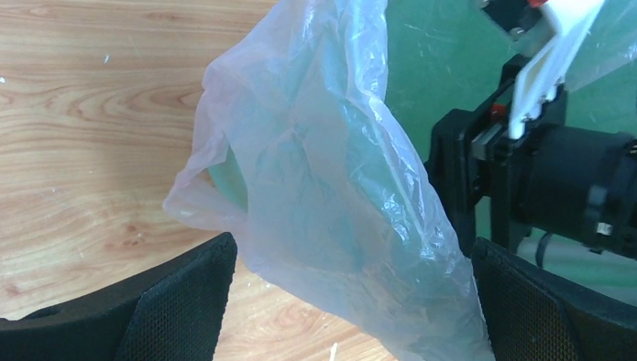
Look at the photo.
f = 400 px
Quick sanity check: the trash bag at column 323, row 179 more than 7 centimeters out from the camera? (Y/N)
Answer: Y
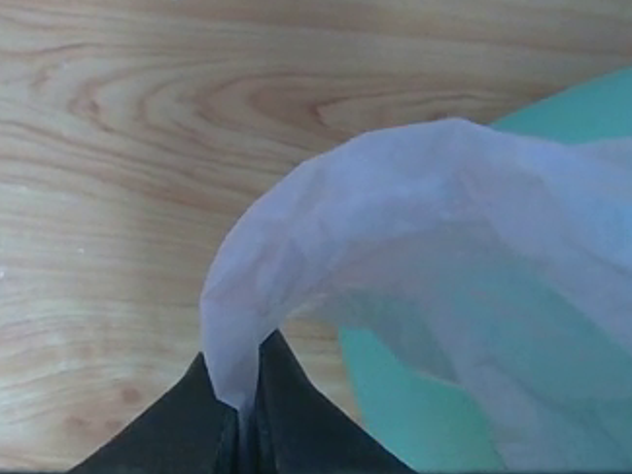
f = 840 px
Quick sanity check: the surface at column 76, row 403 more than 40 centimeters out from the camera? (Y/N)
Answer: N
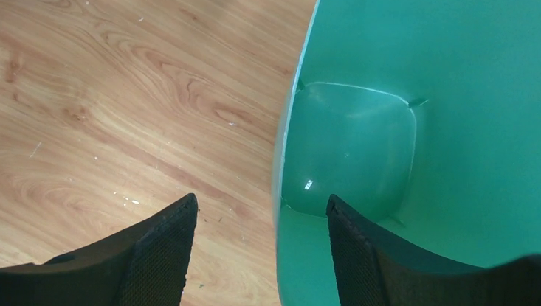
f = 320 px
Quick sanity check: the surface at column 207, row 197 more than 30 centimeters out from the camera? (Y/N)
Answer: Y
